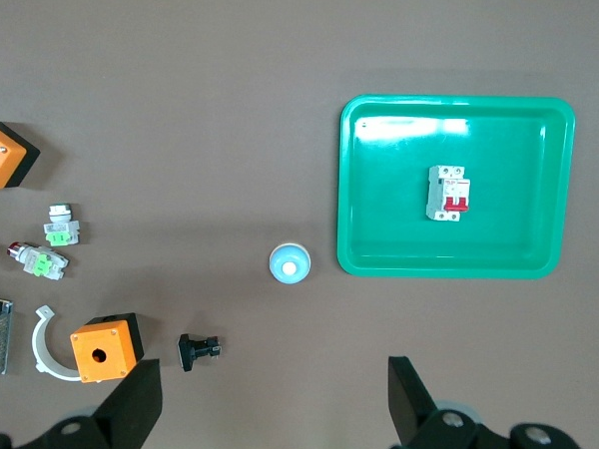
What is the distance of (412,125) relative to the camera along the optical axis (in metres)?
0.57

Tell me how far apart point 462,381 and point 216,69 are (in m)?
0.63

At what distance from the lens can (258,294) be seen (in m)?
0.61

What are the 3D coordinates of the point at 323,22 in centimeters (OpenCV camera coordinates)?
(3.5, -29.0, 54.9)

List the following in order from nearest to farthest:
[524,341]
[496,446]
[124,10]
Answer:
[496,446] < [124,10] < [524,341]

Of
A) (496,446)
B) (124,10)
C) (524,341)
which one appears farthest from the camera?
(524,341)

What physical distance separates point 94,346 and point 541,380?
705mm

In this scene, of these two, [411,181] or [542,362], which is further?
[542,362]

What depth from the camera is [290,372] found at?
634 mm

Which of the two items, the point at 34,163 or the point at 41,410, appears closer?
the point at 34,163

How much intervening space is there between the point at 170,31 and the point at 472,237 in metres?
0.55

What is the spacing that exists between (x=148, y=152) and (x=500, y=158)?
1.738 ft

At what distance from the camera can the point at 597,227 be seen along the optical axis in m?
0.59

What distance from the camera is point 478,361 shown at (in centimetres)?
62.5

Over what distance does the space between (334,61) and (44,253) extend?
1.705ft

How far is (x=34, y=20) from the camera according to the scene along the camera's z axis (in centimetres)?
55.4

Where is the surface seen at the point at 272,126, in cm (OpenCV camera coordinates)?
(-4.1, -14.6, 57.3)

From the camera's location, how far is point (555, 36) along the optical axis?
54.7cm

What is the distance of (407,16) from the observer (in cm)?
54.7

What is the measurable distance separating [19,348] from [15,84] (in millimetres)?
421

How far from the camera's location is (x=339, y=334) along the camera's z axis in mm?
622

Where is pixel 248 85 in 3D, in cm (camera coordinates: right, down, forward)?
(-7.5, -20.4, 56.4)

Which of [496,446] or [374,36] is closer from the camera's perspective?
[496,446]
